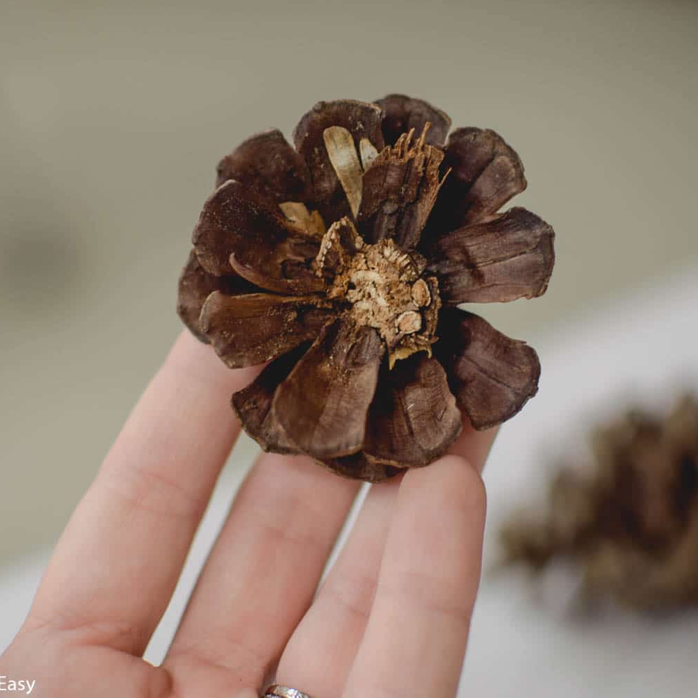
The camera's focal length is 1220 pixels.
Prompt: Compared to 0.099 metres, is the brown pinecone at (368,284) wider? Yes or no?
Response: No

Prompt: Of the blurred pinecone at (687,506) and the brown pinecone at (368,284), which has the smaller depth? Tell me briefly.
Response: The brown pinecone, I think.

